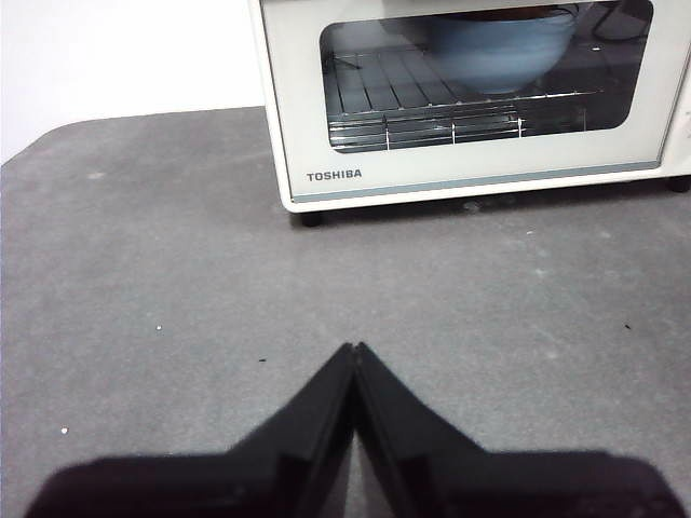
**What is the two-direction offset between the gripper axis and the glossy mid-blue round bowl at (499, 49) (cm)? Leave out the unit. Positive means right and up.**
(9.7, 8.8)

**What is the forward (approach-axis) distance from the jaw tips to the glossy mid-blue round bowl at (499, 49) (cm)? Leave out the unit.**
25.7

